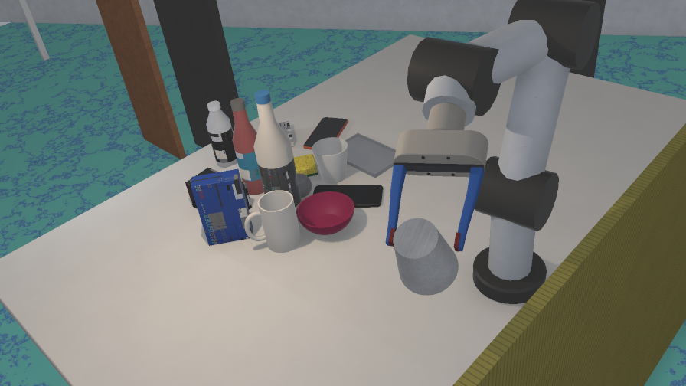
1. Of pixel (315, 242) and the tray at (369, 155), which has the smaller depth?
Pixel (315, 242).
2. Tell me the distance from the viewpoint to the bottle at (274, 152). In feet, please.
3.9 feet.
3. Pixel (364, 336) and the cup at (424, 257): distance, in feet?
1.2 feet.
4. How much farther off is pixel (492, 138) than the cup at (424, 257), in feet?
2.6 feet.
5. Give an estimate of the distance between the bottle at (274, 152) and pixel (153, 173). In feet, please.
5.9 feet.
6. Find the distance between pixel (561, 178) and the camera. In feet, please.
4.4 feet.
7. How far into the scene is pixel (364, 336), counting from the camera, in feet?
3.4 feet.
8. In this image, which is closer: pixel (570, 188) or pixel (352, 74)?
Pixel (570, 188).
